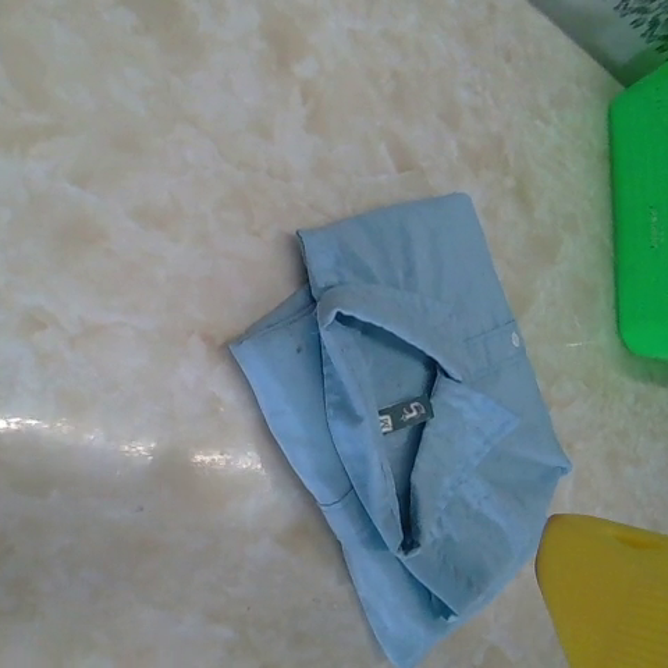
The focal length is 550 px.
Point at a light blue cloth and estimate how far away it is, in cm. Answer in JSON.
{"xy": [434, 507], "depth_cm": 33.6}
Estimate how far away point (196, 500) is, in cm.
30.8
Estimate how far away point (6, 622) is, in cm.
25.1
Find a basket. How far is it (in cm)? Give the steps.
Position in the image: (661, 117)
Endpoints: (662, 66), (662, 358)
Apparent size = 358 − 66 = 292 px
Physical size ≈ 30.5 cm
Distance = focal length × physical size / apparent size = 550 × 30.5 / 292 = 57.4 cm
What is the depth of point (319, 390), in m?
0.331
